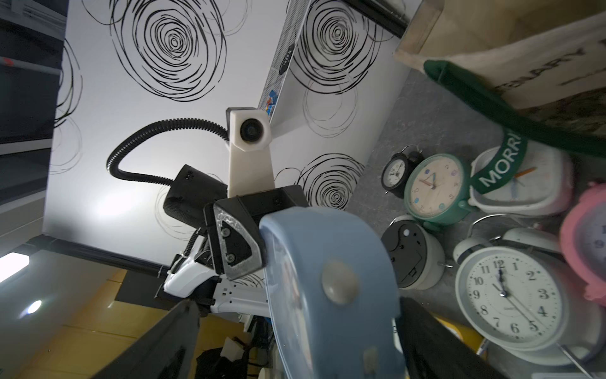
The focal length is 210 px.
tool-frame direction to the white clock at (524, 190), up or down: down
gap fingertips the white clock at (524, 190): 0.340 m
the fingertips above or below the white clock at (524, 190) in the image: below
